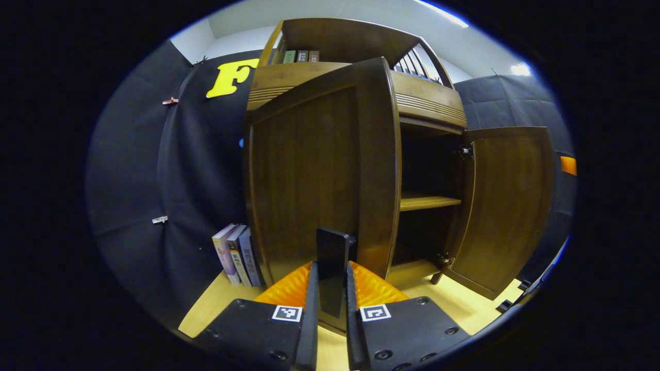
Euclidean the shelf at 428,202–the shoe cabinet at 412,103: 29cm
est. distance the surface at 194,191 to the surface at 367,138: 89cm
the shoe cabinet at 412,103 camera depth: 30cm
